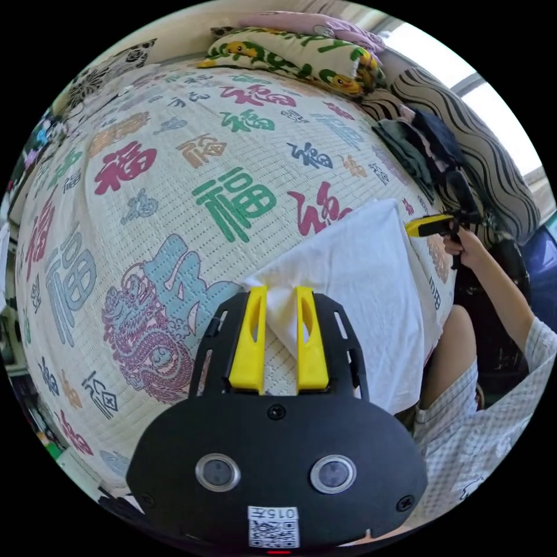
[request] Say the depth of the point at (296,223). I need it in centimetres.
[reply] 27.5
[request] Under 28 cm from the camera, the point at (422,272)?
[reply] No
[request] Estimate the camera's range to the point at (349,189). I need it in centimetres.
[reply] 33.1
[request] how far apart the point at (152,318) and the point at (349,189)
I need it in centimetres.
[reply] 46.6
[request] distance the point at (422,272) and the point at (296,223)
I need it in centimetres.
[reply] 40.3
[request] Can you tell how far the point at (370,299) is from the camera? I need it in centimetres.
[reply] 29.6
